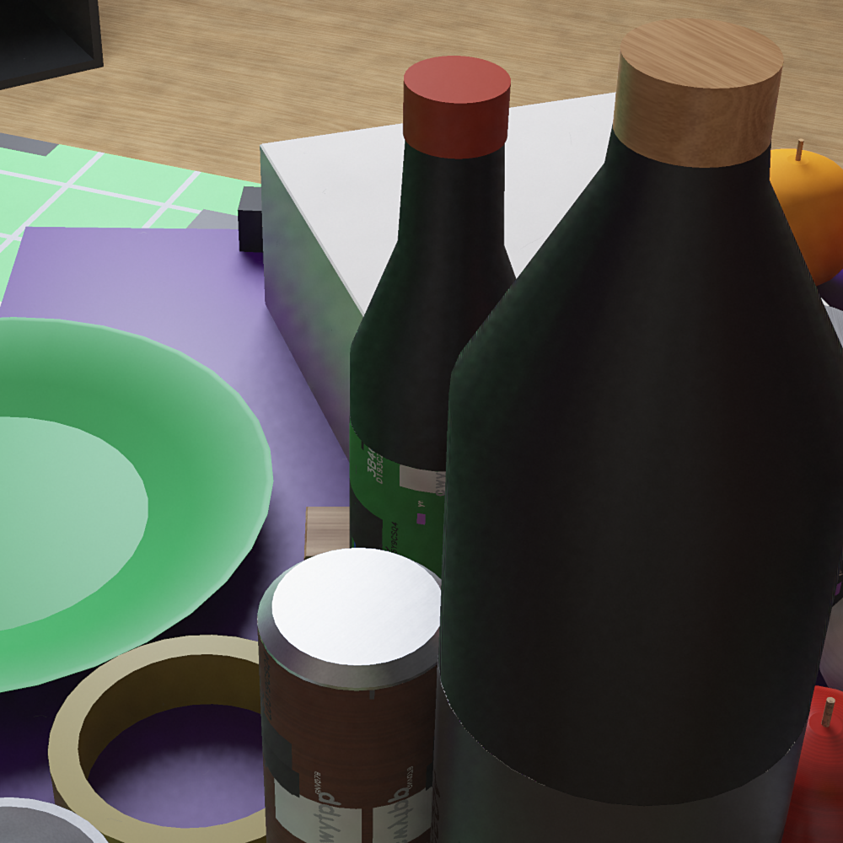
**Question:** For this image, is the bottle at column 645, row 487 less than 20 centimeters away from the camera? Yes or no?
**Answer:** No.

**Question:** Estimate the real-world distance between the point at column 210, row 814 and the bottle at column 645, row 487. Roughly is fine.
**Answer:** 29 centimeters.

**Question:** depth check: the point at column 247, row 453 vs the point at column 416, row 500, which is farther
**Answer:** The point at column 247, row 453.

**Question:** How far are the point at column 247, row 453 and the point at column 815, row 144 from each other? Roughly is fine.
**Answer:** 169 centimeters.

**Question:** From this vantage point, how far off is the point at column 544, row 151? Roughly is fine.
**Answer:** 78 centimeters.

